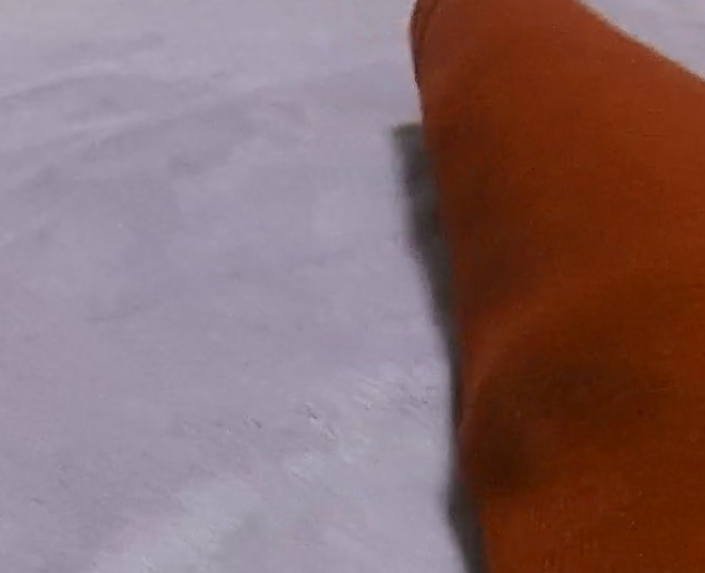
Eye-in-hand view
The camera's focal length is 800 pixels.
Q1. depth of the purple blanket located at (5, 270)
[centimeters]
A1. 24.8cm

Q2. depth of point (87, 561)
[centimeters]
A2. 16.9cm

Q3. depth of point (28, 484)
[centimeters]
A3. 18.6cm

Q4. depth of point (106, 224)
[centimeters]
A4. 26.5cm

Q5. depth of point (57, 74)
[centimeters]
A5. 35.1cm

